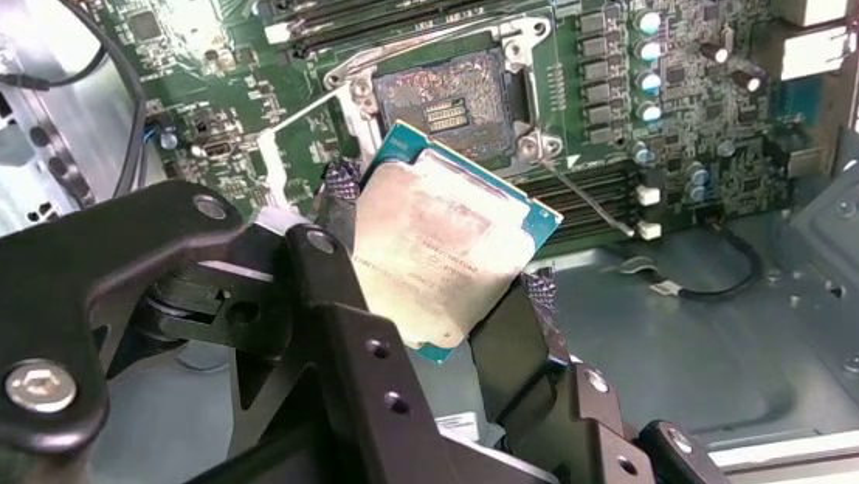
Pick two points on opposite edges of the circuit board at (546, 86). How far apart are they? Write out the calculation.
Real span ≈ 30.2 cm
Endpoints: (146, 86), (817, 86)
Span in pixels = 817 − 146 = 671 px
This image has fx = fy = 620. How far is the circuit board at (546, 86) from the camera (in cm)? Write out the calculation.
Distance = focal length × real span / span in pixels = 620 × 30.2 / 671 = 27.9 cm
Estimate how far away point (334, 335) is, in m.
0.086
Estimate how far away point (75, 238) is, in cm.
8.2
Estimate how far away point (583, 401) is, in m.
0.111
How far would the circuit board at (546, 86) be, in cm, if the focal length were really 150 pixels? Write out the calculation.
Distance = focal length × real span / span in pixels = 150 × 30.2 / 671 = 6.8 cm
